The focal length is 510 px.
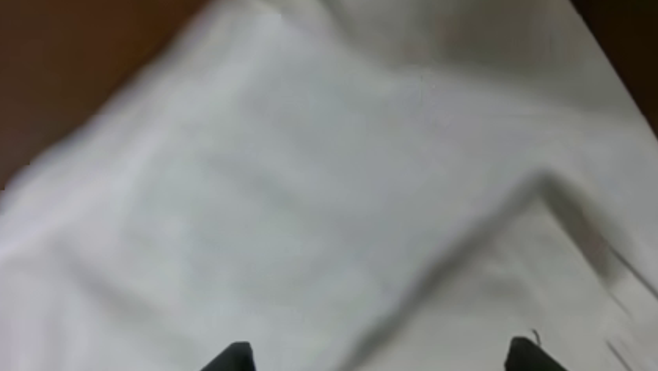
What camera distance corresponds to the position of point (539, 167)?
16.3cm

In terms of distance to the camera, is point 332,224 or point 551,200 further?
point 332,224

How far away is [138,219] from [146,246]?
0.013m

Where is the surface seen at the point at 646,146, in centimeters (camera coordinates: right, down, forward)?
(9.8, -1.2, 14.8)

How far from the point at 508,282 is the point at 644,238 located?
46 millimetres

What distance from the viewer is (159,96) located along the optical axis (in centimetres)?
22.9

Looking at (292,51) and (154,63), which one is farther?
(154,63)

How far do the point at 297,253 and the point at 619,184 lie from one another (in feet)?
0.401

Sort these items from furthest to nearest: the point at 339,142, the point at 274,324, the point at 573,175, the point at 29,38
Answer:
the point at 29,38 → the point at 274,324 → the point at 339,142 → the point at 573,175

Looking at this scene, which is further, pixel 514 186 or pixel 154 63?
pixel 154 63

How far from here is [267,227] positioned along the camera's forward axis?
0.214 metres

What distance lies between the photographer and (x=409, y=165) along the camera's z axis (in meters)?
0.184

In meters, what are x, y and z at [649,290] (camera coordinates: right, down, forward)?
(0.103, 0.034, 0.153)

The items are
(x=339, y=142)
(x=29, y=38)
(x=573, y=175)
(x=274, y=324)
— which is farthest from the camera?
(x=29, y=38)

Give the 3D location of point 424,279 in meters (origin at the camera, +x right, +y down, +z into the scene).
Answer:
(0.036, 0.035, 0.187)

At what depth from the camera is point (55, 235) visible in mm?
272

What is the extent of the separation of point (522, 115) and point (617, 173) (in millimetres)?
35

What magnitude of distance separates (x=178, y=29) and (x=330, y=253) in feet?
0.372

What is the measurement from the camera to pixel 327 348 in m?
0.210

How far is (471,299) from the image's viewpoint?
0.180 m

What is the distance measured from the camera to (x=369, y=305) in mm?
199

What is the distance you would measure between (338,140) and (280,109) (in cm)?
2.7

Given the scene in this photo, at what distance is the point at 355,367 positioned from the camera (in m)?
0.206
